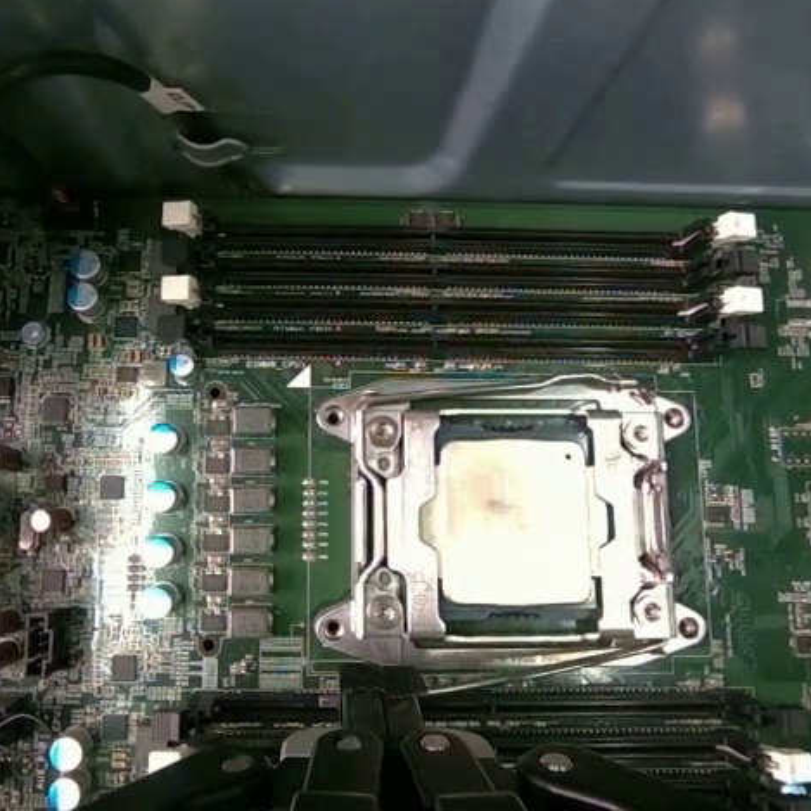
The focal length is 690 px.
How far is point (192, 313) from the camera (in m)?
0.18
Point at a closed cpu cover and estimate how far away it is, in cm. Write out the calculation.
Pixel: (407, 519)
Endpoints: (352, 527), (665, 520)
Size in pixels = sqrt((665 - 352)^2 + (527 - 520)^2) = 313 px
Physical size: about 8.2 cm
Distance from the camera = focal length * physical size / size in pixels = 690 * 8.2 / 313 = 18.1 cm
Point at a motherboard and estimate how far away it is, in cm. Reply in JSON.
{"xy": [37, 431], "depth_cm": 18.3}
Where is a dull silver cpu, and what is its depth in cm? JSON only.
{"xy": [510, 509], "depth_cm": 17.6}
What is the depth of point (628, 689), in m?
0.18
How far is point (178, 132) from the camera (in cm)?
16.7
